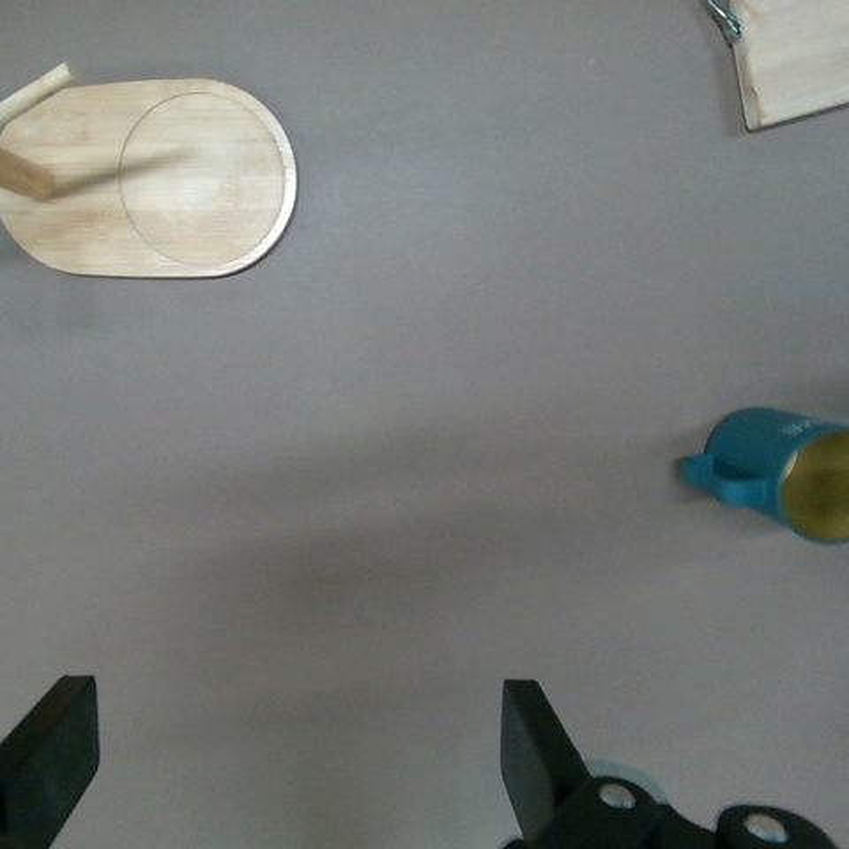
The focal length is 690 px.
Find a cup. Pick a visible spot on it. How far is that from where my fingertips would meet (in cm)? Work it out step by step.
Where the fingertips would meet: at (301, 691), depth ~ 16.4 cm
Cup: at (782, 464), depth ~ 44.0 cm
Ahead = object depth - fingertip depth = 44.0 - 16.4 = 27.6 cm
Right of the fingertips ~ 29.3 cm
Down from the fingertips ~ -4.2 cm
Distance = sqrt(ahead**2 + right**2 + down**2) = sqrt(27.6**2 + 29.3**2 + (-4.2)**2) = 40.5 cm
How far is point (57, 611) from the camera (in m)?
0.554
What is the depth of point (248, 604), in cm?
55.3
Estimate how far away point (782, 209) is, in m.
0.501
